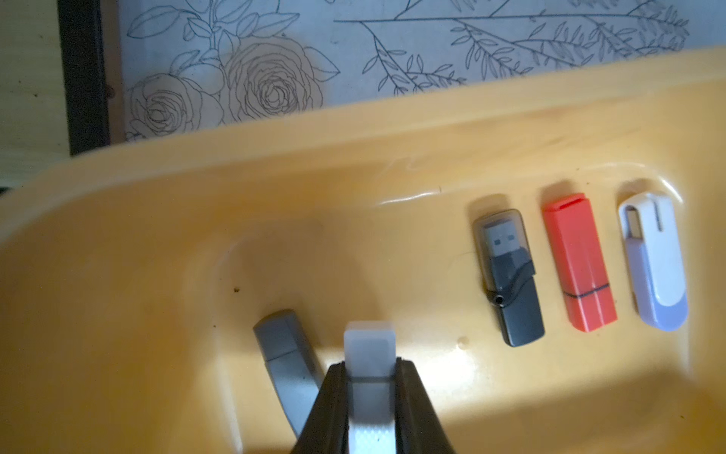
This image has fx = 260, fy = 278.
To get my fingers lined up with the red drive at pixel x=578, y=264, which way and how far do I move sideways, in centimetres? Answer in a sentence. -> The TCP must translate sideways to align with the red drive at pixel x=578, y=264, by 8.7 centimetres right.
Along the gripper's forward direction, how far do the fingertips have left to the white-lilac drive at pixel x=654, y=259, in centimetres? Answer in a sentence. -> Looking down the gripper's axis, the fingertips are behind the white-lilac drive at pixel x=654, y=259 by 2.6 centimetres.
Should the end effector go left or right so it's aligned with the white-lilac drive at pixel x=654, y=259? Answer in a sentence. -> To line up with the white-lilac drive at pixel x=654, y=259, the gripper must shift right.
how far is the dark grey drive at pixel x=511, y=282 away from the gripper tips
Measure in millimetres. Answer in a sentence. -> The Euclidean distance from the gripper fingertips to the dark grey drive at pixel x=511, y=282 is 67 millimetres.
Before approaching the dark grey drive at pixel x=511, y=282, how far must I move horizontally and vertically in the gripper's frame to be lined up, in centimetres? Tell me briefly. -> Go 6.0 centimetres right and 2.2 centimetres up.
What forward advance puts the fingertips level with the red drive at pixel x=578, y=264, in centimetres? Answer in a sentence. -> The remaining forward travel before the fingers are even with the red drive at pixel x=578, y=264 is 2.4 centimetres.
